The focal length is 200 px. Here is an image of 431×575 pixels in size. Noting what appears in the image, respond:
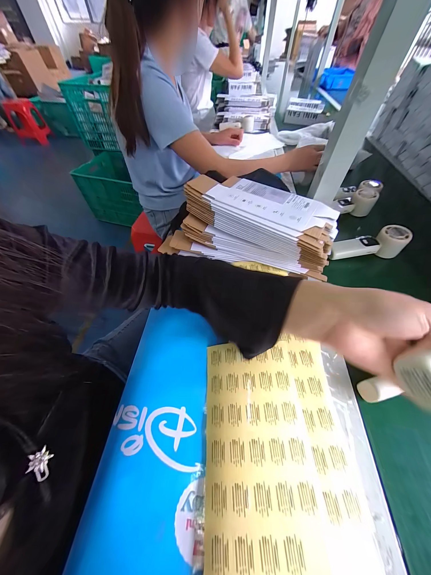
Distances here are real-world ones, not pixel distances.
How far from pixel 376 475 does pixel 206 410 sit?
8.48 inches

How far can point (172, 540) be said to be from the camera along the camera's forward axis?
0.199m

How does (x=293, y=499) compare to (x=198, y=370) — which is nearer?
(x=293, y=499)

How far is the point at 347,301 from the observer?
157 millimetres

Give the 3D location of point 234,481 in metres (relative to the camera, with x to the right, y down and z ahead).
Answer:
(0.020, 0.209, 0.211)

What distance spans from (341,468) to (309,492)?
0.046 m

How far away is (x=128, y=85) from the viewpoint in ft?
1.688

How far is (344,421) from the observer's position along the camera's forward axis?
0.263 meters

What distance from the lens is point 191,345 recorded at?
1.038ft

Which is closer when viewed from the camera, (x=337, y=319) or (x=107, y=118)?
(x=337, y=319)

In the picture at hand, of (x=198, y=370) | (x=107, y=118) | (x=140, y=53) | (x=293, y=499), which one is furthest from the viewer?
(x=107, y=118)

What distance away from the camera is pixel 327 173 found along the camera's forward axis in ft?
1.190

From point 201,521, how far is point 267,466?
0.088 m

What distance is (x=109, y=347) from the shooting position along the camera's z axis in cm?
49.7

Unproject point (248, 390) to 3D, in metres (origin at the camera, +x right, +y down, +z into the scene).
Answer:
(0.045, 0.138, 0.262)

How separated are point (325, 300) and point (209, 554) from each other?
10.34 inches

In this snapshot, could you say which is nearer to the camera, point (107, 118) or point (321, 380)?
point (321, 380)

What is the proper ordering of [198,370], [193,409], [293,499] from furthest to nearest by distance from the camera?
[198,370]
[193,409]
[293,499]

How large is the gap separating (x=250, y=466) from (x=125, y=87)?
0.840 m

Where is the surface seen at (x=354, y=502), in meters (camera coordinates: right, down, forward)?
(0.143, 0.221, 0.201)

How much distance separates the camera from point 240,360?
0.939 ft

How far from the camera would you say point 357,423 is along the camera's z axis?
0.869ft

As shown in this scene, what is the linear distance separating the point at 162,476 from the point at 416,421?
345 millimetres
